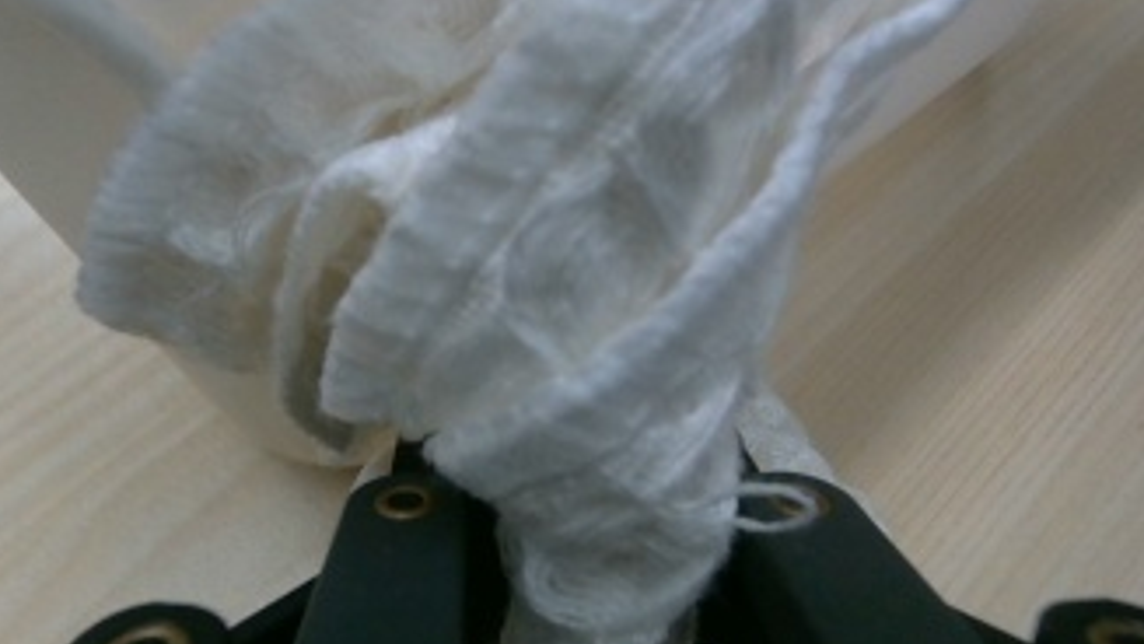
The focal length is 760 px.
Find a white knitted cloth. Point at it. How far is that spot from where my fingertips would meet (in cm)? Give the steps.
Where the fingertips would meet: pixel (558, 376), depth ≈ 11.4 cm
White knitted cloth: pixel (449, 211), depth ≈ 6.5 cm
Ahead = object depth - fingertip depth = 6.5 - 11.4 = -4.9 cm
Right of the fingertips ≈ -1.3 cm
Down from the fingertips ≈ -1.7 cm
Total distance = √(ahead² + right² + down²) = √((-4.9)² + (-1.3)² + (-1.7)²) = 5.3 cm
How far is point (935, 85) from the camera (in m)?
0.211
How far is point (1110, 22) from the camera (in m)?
0.230
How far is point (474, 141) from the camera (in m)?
0.063
